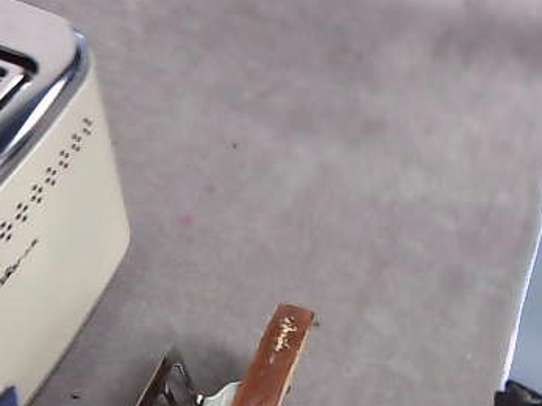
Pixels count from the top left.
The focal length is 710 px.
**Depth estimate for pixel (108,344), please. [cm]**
47.5

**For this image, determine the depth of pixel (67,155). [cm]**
38.9

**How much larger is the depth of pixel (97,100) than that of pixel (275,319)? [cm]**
7.7

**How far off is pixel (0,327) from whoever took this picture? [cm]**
37.0

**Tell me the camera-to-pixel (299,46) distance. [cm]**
69.3

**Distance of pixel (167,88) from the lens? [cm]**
65.1

